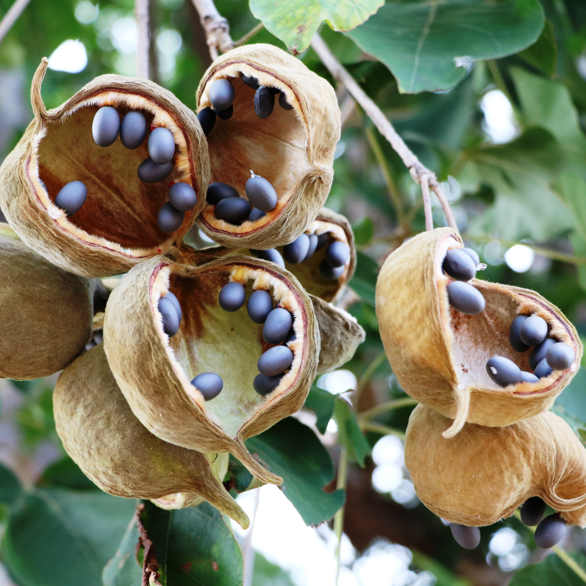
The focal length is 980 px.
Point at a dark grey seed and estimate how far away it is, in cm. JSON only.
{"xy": [169, 317], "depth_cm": 33.4}
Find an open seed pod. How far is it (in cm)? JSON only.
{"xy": [209, 352], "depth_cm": 36.7}
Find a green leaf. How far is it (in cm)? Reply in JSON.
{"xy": [300, 467], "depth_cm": 45.5}
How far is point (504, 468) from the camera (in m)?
0.344
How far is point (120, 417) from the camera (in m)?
0.345
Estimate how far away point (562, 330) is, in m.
0.342
